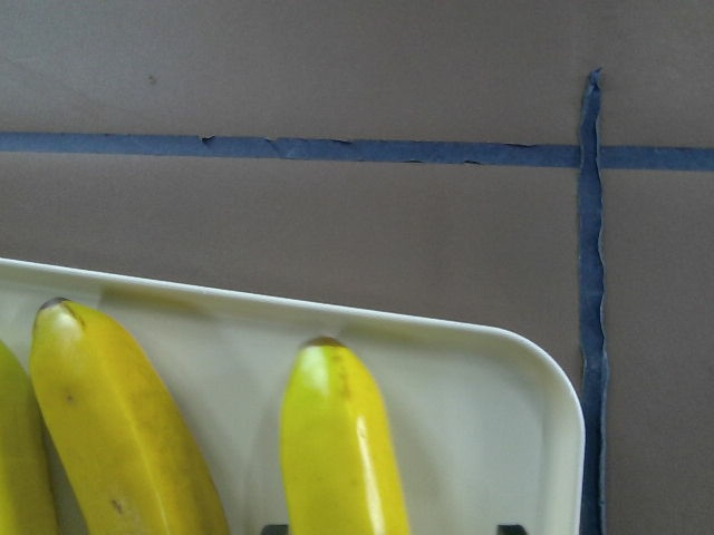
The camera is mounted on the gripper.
Q: Which of the outermost banana at 340,446 and pixel 222,259 is the camera farther from?
A: Pixel 222,259
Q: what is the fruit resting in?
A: a pale tray
Q: i need the depth for pixel 37,351
Measure in centimeters.
A: ~18.6 cm
Q: Estimate depth: pixel 567,474. Measure in centimeters.
A: ~17.9 cm
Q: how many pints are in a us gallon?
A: 8 pints
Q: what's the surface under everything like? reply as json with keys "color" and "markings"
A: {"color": "brownish grey", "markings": "crossing strips of blue tape"}
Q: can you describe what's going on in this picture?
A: a pale tray with rounded corners holds some yellow bananas, all partly cut off by the frame. it sits on a plain brownish-grey surface marked with strips of blue tape that cross on the right. two small dark tips poke in at the bottom edge, probably the gripper's fingers.
Q: Pixel 92,362 nearer to the lens than pixel 485,156?
A: Yes
